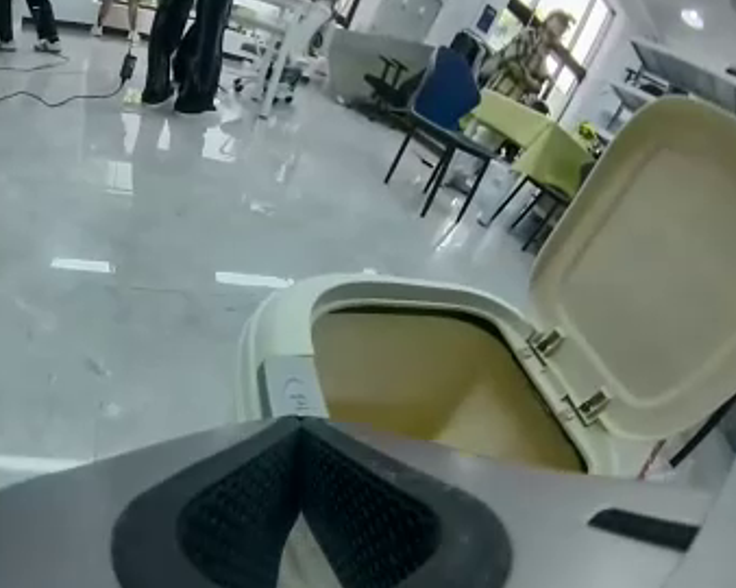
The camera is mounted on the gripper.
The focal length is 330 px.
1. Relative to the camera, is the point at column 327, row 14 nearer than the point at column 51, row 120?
no
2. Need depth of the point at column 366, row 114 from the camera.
I'd estimate 3.88 meters.
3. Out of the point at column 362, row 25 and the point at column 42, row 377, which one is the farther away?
The more distant is the point at column 362, row 25.
